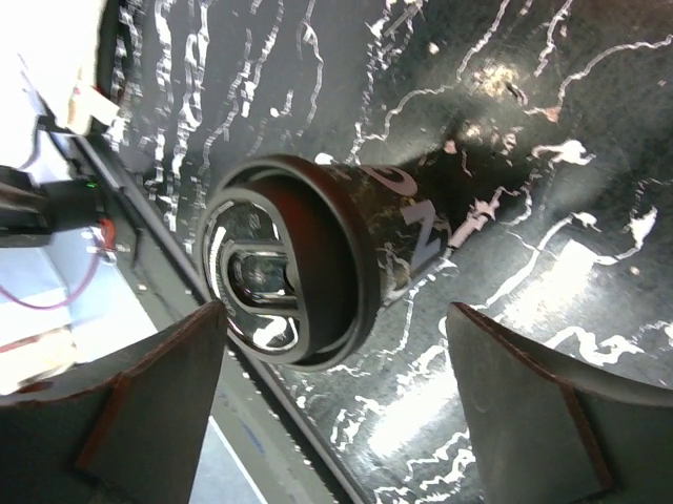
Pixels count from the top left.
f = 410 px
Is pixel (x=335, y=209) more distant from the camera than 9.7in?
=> No.
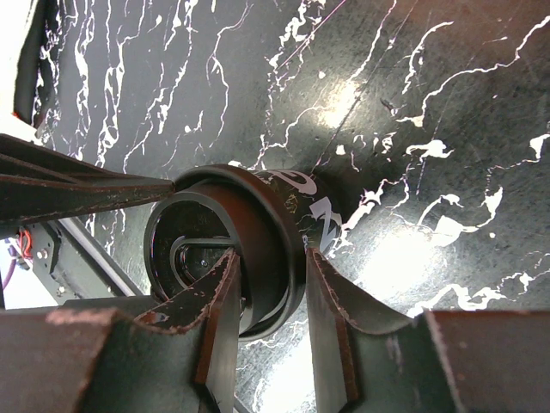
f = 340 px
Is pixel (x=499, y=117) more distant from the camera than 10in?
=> No.
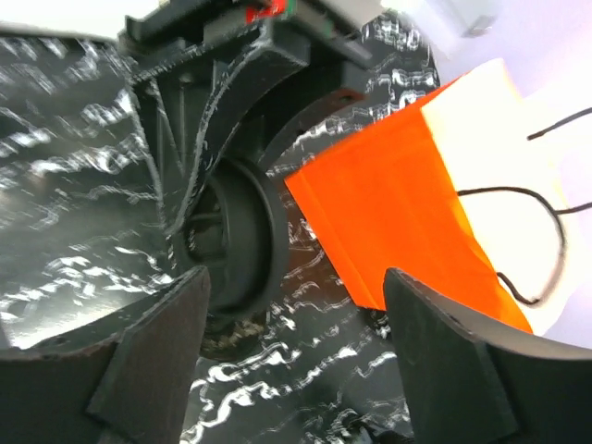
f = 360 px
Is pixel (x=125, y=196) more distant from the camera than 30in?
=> No.
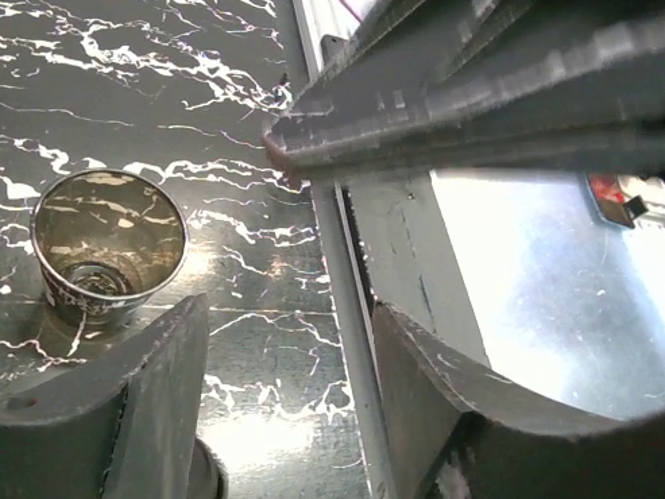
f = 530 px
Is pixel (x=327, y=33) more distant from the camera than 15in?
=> Yes.
